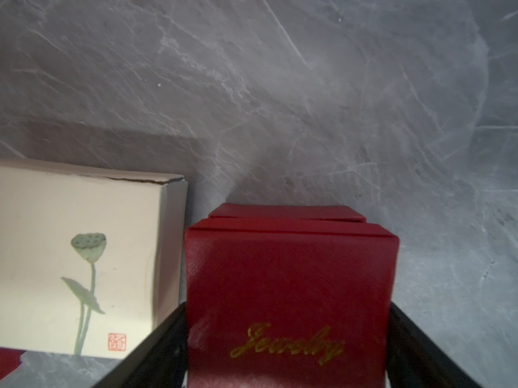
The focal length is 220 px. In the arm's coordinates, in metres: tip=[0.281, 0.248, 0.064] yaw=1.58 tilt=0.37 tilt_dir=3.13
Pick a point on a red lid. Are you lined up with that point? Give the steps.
Red lid: pixel (290, 285)
Where the gripper would land: (288, 313)
Error right in the picture ≈ 0.001 m
Error up in the picture ≈ 0.016 m
Picture right, in the arm's axes = (cos(yaw), sin(yaw)) = (cos(1.58), sin(1.58)) = (-0.009, 1.000)
Picture up, in the arm's axes = (-sin(yaw), cos(yaw)) = (-1.000, -0.009)
Move = error right * picture right + error up * picture up = 0.001 * (-0.009, 1.000) + 0.016 * (-1.000, -0.009) = (-0.016, 0.001) m
Target = tip + move = (0.281, 0.248) + (-0.016, 0.001) = (0.265, 0.249) m
Length of the move = sqrt((-0.016)^2 + 0.001^2) = 0.016 m
Lined up (within 0.02 m)? 0.016 < 0.02, so yes
